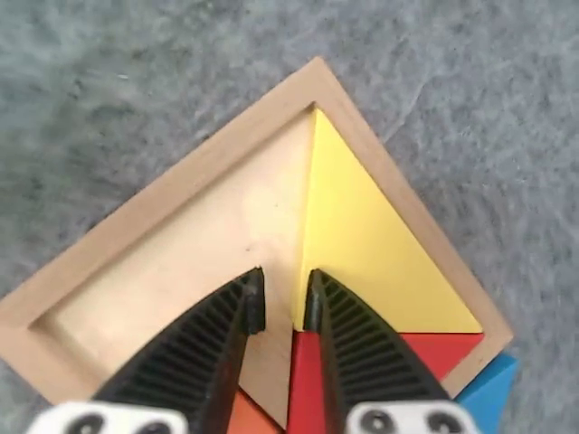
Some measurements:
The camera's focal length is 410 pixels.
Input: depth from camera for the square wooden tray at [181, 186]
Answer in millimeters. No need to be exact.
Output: around 127 mm
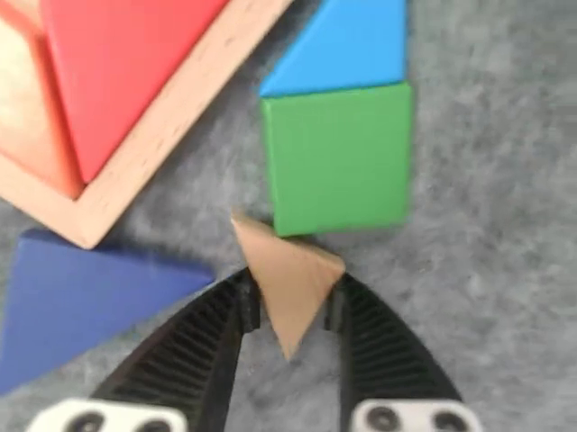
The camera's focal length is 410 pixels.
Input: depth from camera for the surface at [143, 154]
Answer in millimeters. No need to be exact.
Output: around 102 mm
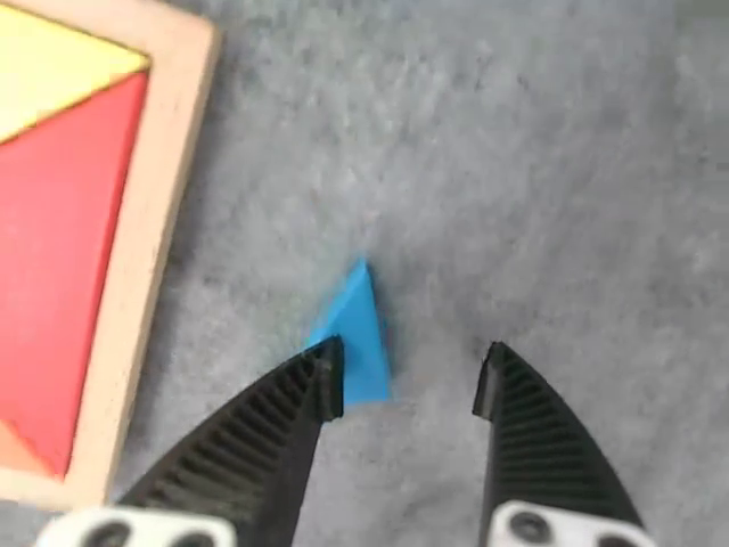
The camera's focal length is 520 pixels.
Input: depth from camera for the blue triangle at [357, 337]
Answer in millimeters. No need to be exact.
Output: around 125 mm
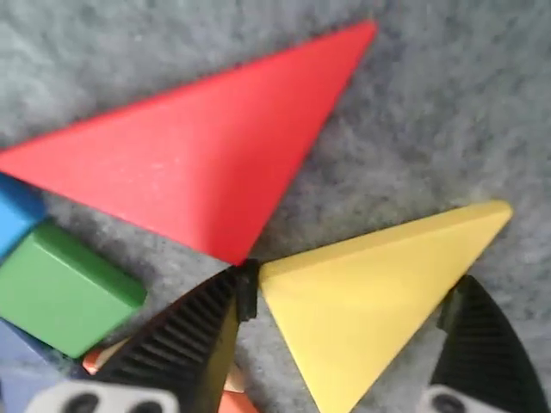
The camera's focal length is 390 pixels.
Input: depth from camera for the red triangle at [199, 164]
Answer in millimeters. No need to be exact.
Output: around 96 mm
